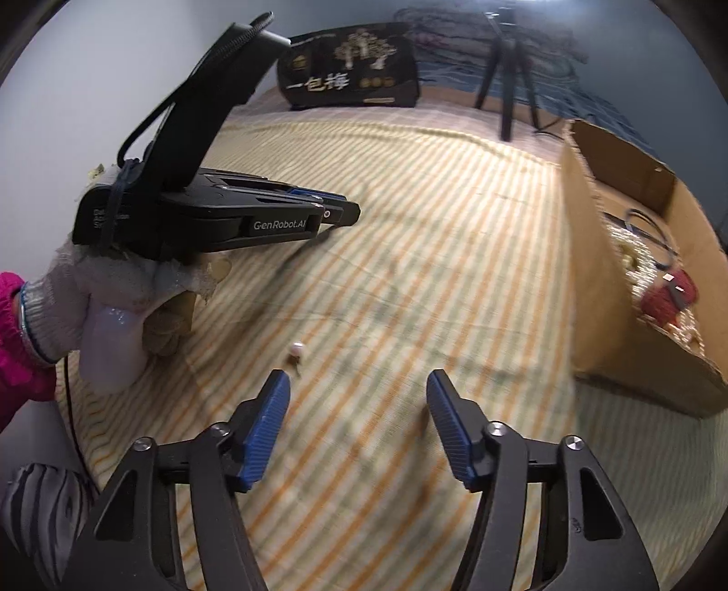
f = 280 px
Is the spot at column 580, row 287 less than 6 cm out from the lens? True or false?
False.
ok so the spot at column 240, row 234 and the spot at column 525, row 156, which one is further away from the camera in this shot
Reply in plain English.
Ranking the spot at column 240, row 234 and the spot at column 525, row 156 by depth, the farther comes out as the spot at column 525, row 156.
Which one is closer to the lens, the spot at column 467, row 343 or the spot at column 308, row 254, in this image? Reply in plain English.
Comparing the spot at column 467, row 343 with the spot at column 308, row 254, the nearer to the camera is the spot at column 467, row 343.
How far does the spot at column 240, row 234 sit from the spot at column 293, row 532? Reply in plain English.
A straight line from the spot at column 293, row 532 to the spot at column 240, row 234 would be 13.6 cm long.
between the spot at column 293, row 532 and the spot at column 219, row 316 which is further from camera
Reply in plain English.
Of the spot at column 293, row 532 and the spot at column 219, row 316, the one farther from the camera is the spot at column 219, row 316.
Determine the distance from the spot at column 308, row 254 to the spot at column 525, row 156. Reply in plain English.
The direct distance between the spot at column 308, row 254 and the spot at column 525, row 156 works out to 25.6 cm.
